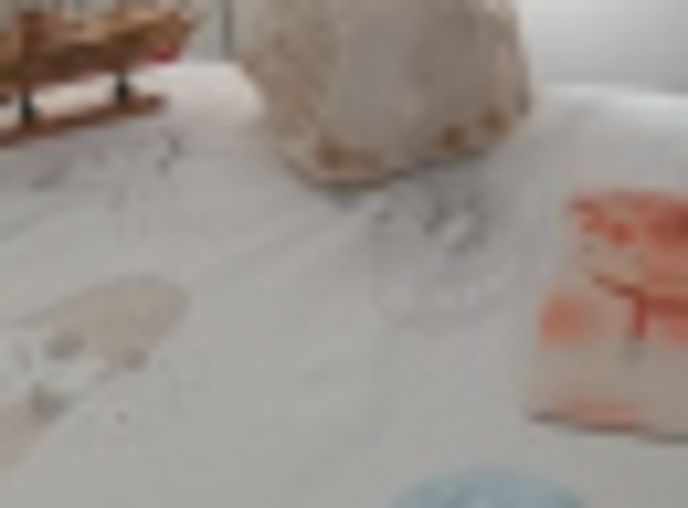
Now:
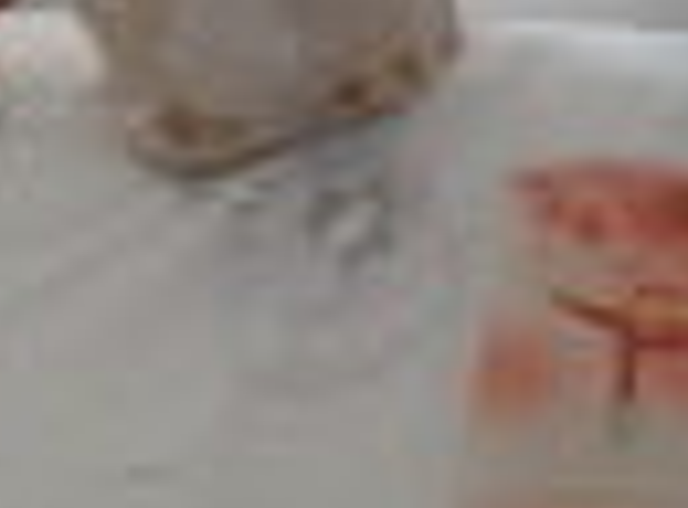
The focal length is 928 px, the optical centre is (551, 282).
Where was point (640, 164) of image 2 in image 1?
[658, 194]
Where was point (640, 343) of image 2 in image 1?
[649, 307]
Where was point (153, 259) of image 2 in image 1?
[320, 245]
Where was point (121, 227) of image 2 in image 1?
[294, 224]
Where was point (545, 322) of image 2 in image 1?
[586, 292]
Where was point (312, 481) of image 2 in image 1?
[438, 376]
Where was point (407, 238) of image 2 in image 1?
[495, 238]
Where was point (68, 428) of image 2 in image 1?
[274, 344]
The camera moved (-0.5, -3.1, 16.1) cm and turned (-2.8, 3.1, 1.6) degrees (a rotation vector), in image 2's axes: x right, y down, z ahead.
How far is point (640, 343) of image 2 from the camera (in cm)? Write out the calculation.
In image 1: (649, 307)
Lens distortion: small
Without the rotation = (649, 307) rotated by (2.8, -3.1, -1.6) degrees = (598, 260)
Parallax in y = 260 - 343 = -83 px
Pixels from centre = 260 - 282 = -22 px
Depth = (focal length * move down - pixels from centre * move ahead) / parallax = (928 * (-3.1) - (-22) * 16.1) / (-83) = (-2876.8 - (-354.2)) / (-83) = -2522.6 / (-83) = 30.4 cm
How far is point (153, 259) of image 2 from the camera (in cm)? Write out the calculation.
In image 1: (320, 245)
Lens distortion: too large to triangulate
Estimated depth ≈ 31.5 cm
